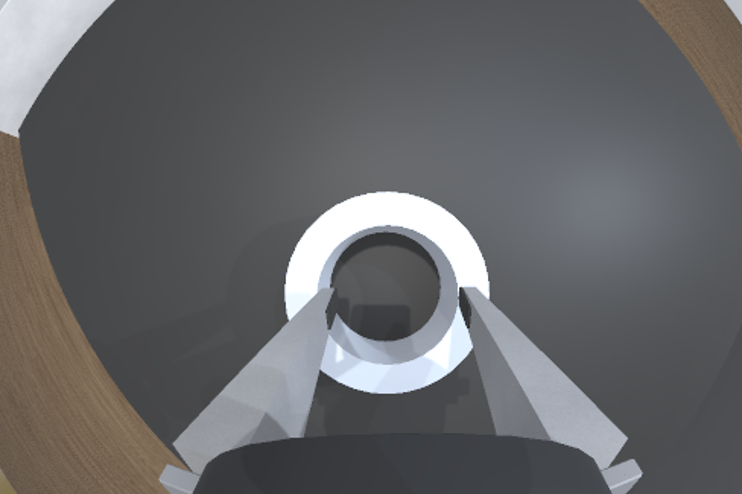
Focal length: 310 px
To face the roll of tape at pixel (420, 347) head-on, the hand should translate 1.3 cm to the right and 4.2 cm down.
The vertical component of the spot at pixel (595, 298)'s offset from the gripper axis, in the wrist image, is 4.2 cm down.
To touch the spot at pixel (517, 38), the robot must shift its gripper 10.9 cm to the right, 17.7 cm up and 13.8 cm forward.
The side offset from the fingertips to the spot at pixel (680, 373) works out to 31.5 cm to the right.
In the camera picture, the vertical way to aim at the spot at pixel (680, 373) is down.
